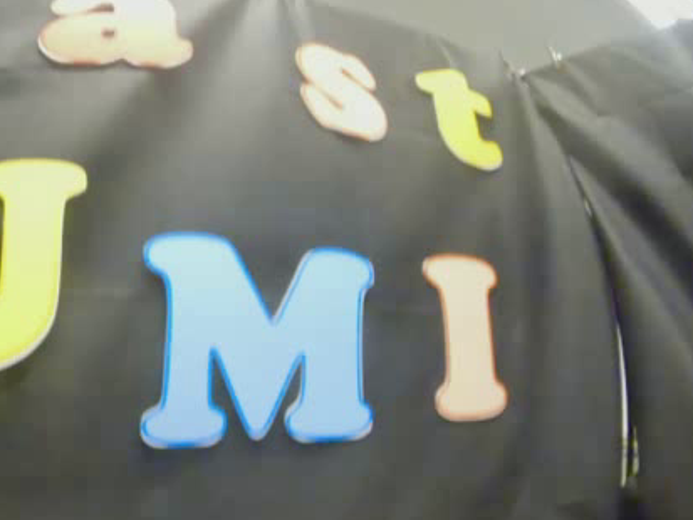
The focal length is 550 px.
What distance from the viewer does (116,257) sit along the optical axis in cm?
65.8

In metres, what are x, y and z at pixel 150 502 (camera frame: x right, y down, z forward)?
(-0.232, 0.344, 0.572)

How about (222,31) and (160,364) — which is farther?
(222,31)

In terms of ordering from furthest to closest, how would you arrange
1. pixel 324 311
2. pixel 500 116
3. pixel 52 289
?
pixel 500 116 → pixel 324 311 → pixel 52 289

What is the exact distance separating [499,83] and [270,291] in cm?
99.2

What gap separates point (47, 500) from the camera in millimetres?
502

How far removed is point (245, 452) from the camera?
0.662 m

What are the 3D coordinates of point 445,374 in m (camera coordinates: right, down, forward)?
(0.176, 0.204, 0.895)

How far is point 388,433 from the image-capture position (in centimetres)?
79.7

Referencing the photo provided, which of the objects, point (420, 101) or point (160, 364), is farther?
point (420, 101)

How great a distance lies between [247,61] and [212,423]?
0.697 m

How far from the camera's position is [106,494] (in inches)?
21.47

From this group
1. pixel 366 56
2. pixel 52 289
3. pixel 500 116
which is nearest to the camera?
pixel 52 289

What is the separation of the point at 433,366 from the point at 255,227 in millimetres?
384

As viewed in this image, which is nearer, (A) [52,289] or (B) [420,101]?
(A) [52,289]

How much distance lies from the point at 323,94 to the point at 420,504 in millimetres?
804

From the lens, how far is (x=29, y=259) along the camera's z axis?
587 millimetres

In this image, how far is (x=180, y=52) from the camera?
0.843 metres

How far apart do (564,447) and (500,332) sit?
311 millimetres

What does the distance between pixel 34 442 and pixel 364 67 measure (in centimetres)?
98.2

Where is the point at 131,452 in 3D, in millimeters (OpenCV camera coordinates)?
(-258, 269, 580)

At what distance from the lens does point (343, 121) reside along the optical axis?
0.964 metres

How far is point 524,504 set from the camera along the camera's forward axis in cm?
93.2
